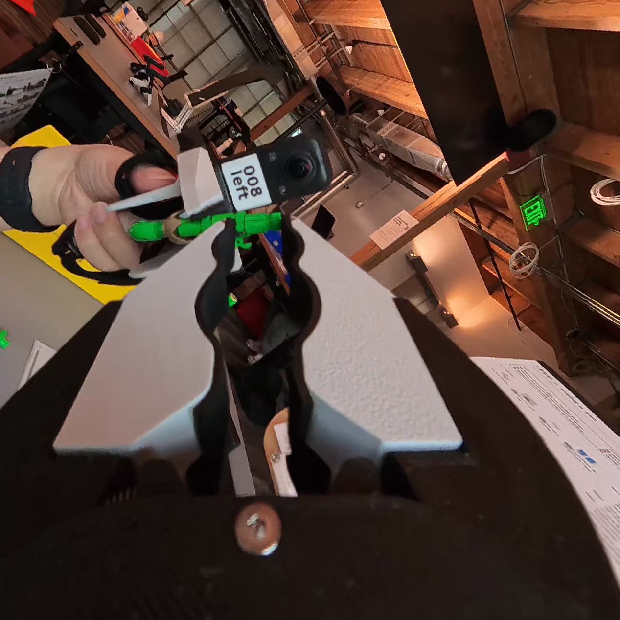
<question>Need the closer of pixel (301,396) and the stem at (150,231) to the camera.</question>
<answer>Pixel (301,396)</answer>
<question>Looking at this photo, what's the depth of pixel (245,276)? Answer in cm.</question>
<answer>353.3 cm</answer>
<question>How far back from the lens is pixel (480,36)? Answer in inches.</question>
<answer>114.2 in</answer>
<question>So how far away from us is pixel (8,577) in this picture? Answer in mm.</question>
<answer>47 mm</answer>
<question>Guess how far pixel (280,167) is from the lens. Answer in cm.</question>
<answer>28.1 cm</answer>
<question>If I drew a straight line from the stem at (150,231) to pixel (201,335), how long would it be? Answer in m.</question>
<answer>0.081 m</answer>
